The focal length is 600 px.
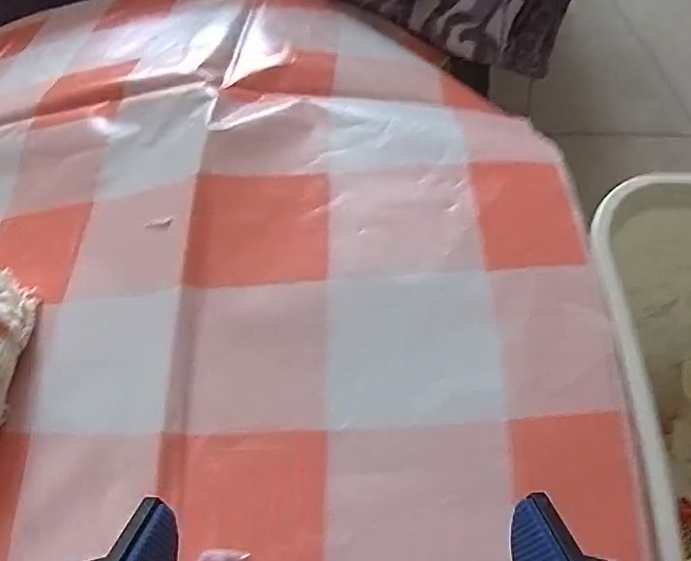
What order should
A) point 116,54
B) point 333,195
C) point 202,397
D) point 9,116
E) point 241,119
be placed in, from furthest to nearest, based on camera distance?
point 116,54 > point 9,116 > point 241,119 > point 333,195 > point 202,397

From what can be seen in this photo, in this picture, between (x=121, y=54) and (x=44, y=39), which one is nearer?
(x=121, y=54)

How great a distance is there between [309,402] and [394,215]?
82mm

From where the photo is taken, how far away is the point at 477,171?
0.239m

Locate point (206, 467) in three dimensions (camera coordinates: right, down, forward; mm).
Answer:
(-45, 59, 181)

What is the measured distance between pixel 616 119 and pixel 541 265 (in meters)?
0.530

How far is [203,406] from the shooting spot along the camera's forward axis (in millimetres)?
193

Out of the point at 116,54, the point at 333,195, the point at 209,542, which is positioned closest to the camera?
the point at 209,542

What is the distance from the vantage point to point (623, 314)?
19.0 centimetres

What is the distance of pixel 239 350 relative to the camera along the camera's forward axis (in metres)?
0.204

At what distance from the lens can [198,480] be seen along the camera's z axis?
178 mm

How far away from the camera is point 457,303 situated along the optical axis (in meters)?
0.204

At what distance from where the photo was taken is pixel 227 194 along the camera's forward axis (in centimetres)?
24.4

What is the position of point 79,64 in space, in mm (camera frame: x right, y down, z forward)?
(-163, -139, 328)

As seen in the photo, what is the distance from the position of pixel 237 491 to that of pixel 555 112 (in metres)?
0.611

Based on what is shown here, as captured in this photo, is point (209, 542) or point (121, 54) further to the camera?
point (121, 54)

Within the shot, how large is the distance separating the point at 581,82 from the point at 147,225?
62.2cm

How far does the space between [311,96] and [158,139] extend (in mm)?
78

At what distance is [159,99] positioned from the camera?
0.936 feet

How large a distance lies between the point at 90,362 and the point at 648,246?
0.242 m

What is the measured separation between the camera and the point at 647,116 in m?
0.637

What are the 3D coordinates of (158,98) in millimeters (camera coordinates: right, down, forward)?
(-95, -95, 286)

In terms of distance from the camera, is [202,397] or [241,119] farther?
[241,119]
